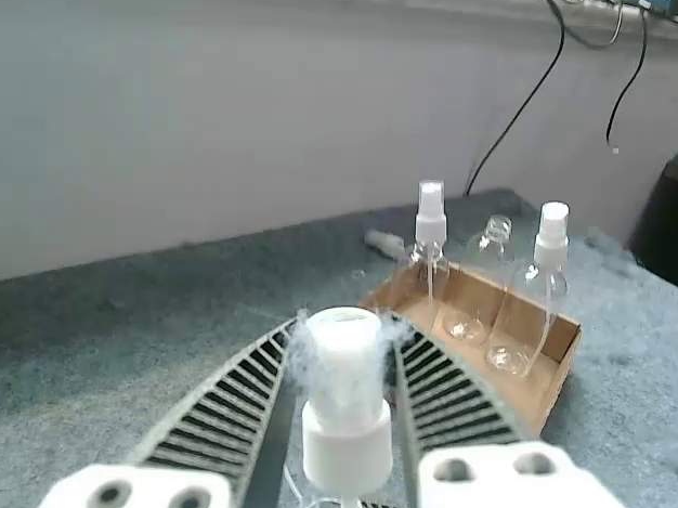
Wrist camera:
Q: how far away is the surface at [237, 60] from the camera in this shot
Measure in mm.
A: 450 millimeters.
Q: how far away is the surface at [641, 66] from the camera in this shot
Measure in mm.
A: 810 millimeters.
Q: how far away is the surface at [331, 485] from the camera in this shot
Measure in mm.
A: 137 millimeters.
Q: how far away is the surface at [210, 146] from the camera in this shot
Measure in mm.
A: 475 millimeters.
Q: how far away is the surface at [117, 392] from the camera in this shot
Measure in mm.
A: 342 millimeters.
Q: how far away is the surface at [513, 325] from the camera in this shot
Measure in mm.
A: 415 millimeters.
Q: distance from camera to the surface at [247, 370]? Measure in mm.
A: 115 millimeters.
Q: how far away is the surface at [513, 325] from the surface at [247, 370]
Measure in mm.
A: 346 millimeters.
